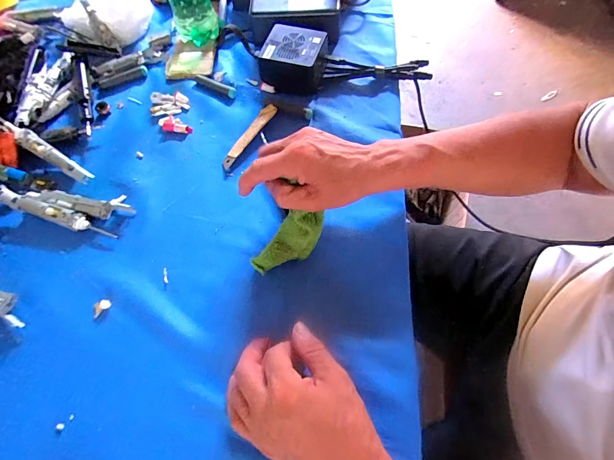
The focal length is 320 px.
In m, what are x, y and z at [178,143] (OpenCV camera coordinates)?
(-0.168, -0.113, 0.424)

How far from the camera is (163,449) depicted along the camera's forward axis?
279 mm

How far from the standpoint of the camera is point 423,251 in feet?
1.56

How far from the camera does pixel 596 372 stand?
275mm

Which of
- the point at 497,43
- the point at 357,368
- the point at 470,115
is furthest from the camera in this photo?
the point at 497,43

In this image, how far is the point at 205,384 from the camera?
0.30 meters

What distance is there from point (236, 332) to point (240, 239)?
0.10 m

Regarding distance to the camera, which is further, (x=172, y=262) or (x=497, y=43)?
(x=497, y=43)

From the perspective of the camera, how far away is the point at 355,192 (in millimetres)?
312

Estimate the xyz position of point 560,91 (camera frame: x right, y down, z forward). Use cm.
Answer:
(94.6, -51.7, 121.3)

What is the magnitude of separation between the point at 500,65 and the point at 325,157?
1.36 meters

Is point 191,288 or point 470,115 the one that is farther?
point 470,115

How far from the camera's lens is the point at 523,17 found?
136.7cm

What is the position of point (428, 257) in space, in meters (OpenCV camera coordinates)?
(0.177, 0.040, 0.472)

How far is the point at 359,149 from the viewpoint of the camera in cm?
31.3

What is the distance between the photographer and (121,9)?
0.49m

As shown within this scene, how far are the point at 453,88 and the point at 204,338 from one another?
1323 mm

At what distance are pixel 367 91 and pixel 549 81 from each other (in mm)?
1180

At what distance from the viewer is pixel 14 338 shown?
320mm

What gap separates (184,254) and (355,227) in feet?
0.62

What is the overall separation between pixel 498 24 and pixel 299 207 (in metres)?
1.59

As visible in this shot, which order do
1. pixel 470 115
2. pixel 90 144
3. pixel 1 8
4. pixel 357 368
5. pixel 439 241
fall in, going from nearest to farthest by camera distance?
pixel 357 368 < pixel 90 144 < pixel 439 241 < pixel 1 8 < pixel 470 115

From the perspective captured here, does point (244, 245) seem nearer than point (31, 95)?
Yes
